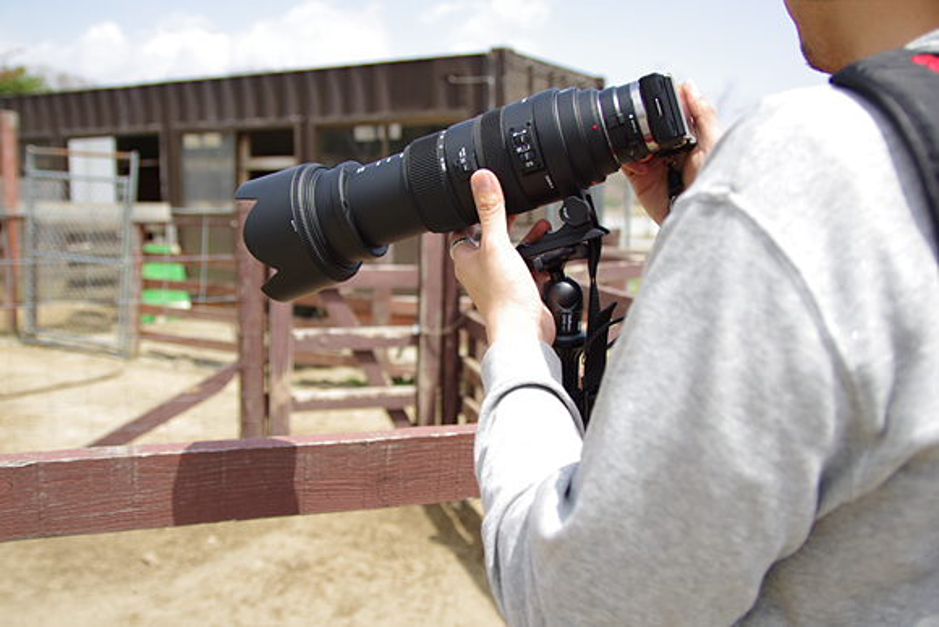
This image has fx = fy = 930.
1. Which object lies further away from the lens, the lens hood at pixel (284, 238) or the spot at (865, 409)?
The lens hood at pixel (284, 238)
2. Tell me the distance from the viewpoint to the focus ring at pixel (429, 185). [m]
~0.886 m
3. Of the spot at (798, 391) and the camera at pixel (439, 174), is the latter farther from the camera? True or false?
True
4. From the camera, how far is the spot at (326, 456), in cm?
~98.5 cm
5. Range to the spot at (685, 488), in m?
~0.506 m
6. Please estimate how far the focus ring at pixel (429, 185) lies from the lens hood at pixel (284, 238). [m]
~0.154 m
